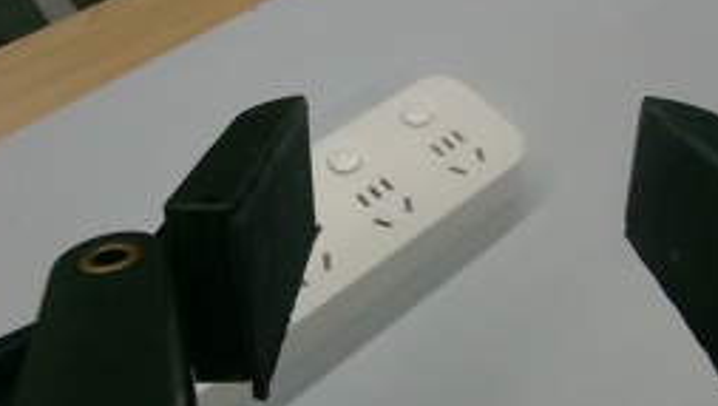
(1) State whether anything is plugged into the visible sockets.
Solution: No, they are empty
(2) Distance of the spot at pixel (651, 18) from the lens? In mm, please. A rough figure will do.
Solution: 359 millimetres or so.
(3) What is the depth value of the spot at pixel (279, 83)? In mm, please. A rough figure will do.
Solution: Depth: 352 millimetres.
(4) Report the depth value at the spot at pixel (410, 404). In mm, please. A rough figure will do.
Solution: Estimated at 249 millimetres.
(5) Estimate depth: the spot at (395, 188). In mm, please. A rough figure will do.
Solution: That's 269 millimetres.
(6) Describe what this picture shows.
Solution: A white power strip with round buttons and several sockets lies on a pale grey surface, seen between the two black jaws of a gripper.
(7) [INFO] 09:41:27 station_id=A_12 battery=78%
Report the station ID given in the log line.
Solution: The station ID is A_12.
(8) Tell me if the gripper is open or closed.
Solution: The gripper is open.
